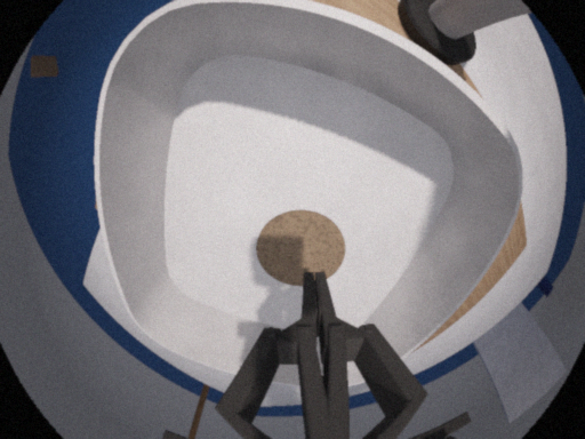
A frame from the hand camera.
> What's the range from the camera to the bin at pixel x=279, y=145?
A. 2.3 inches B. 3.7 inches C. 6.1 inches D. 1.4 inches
C.
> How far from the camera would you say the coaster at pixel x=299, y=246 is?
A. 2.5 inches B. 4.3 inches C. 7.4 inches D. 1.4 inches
C.
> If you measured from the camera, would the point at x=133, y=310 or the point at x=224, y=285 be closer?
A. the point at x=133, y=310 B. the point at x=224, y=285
A.
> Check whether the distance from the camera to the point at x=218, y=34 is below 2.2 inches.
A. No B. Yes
A.
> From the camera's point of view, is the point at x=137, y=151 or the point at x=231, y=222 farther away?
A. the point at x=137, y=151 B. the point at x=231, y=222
B.
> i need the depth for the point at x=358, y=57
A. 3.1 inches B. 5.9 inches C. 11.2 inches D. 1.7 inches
A.
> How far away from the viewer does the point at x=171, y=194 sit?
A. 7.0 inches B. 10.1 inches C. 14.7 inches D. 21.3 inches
A.
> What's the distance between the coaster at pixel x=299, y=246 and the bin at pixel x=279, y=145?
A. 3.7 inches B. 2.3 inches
A.
